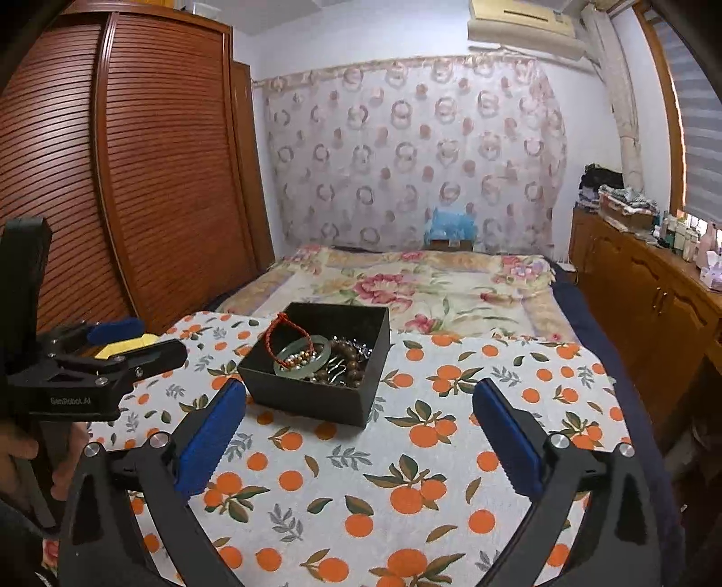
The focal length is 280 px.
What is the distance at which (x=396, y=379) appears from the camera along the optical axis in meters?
0.29

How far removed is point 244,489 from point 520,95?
91.04 inches

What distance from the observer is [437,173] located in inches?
70.63

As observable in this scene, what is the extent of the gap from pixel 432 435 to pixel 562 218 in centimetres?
217.2

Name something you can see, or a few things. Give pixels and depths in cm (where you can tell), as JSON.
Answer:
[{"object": "black open box", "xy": [312, 398], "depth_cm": 23.8}, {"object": "cluttered wooden cabinet", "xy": [650, 289]}, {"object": "wooden wardrobe", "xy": [136, 181], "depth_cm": 64.6}, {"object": "red cord bracelet", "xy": [271, 337]}, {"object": "floral cover", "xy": [420, 285], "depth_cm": 113.1}, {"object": "pale green bangle", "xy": [297, 347]}]

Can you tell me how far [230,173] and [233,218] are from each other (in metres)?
0.23

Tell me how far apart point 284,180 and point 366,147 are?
2.417 feet

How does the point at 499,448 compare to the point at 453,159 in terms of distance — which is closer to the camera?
the point at 499,448

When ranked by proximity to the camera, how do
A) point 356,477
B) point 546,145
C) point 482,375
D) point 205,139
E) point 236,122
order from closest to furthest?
point 356,477, point 482,375, point 205,139, point 236,122, point 546,145

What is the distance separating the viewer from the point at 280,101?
174.7cm

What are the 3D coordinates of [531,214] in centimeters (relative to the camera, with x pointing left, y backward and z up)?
(-124.9, -165.9, 65.3)

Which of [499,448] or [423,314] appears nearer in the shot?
[499,448]

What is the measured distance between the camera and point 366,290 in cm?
113.5

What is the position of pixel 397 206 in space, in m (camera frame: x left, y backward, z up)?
(-0.287, -1.986, 0.737)

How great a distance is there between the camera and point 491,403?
89mm

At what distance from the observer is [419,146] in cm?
172.7

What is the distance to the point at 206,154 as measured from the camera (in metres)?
0.95

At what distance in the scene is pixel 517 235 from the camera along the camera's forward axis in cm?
176.5
